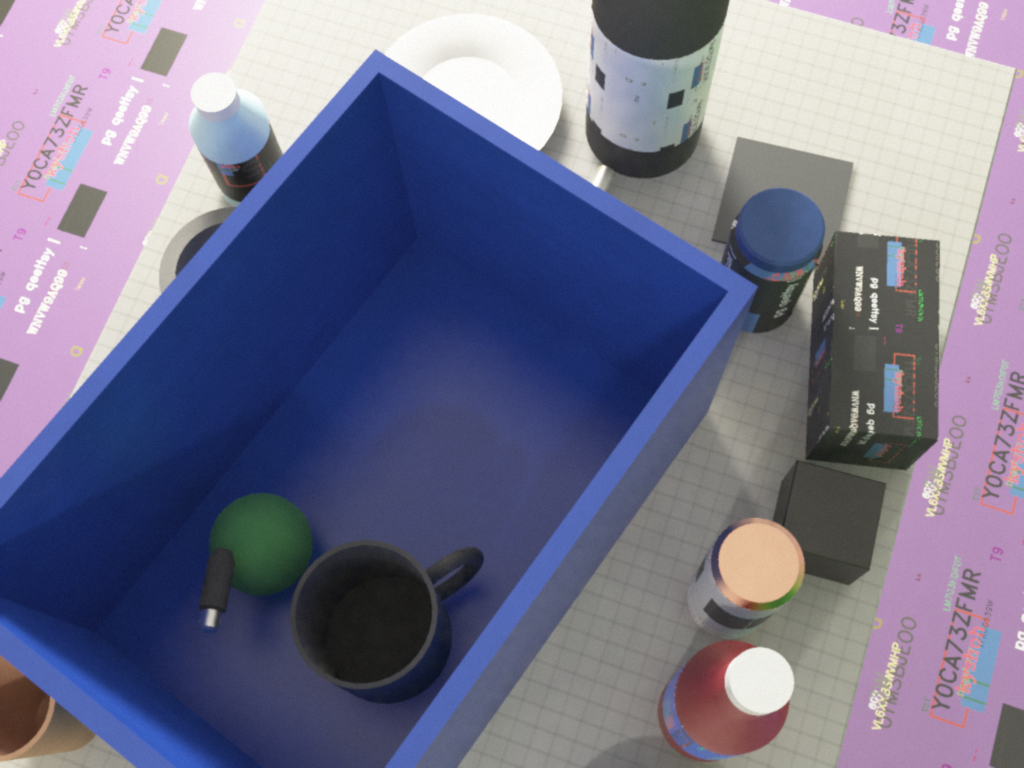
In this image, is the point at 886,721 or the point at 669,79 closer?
the point at 669,79

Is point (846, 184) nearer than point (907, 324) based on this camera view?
No

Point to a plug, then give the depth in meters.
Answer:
(216, 589), 0.745 meters

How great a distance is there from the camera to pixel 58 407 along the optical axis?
1.545 m

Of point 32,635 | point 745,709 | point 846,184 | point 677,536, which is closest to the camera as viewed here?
point 745,709

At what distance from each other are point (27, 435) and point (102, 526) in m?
0.879

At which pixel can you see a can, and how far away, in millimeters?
(745, 578), 685 millimeters

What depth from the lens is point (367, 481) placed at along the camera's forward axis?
2.774ft

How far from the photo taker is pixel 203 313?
27.08 inches

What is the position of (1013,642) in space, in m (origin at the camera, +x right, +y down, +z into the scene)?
(0.582, 0.300, 1.414)

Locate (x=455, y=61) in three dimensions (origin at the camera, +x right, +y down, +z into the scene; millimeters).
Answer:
(-44, -252, 953)

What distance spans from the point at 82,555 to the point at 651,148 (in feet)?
1.552

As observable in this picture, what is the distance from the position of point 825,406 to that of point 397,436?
0.958 feet

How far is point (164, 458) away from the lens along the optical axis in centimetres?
75.3

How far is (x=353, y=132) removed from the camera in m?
0.717

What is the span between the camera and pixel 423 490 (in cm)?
84.2

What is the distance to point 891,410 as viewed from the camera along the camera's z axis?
0.776 meters

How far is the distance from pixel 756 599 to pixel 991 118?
18.30 inches

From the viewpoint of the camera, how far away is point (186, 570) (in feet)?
2.720
